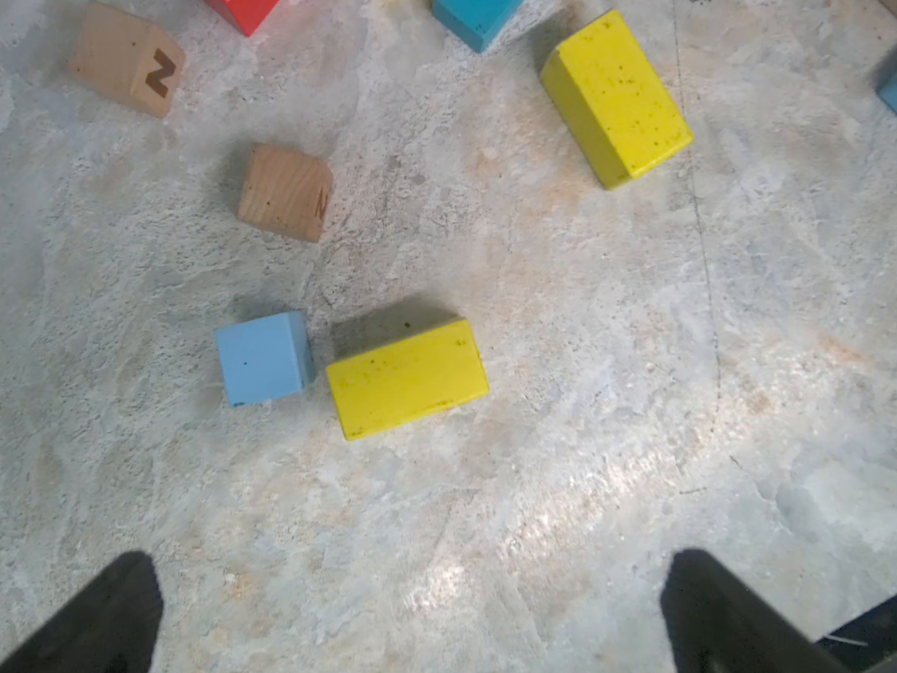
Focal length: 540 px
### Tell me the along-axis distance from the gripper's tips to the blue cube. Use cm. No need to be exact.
About 11 cm, forward only.

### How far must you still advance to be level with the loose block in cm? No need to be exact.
Estimated 10 cm.

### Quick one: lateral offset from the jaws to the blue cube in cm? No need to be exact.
For the blue cube: 6 cm left.

